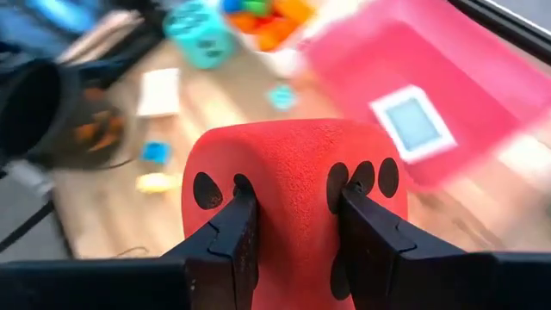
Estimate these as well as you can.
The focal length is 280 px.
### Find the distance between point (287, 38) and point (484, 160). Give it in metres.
0.328 m or so.

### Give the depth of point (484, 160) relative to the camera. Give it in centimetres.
Roughly 35.1 cm from the viewpoint.

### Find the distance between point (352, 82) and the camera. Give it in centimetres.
It's roughly 43.3 cm from the lens.

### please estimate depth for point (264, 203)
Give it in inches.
Estimated at 3.5 in.

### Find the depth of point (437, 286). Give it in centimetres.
Depth: 4.8 cm.

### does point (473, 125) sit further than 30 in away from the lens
No.

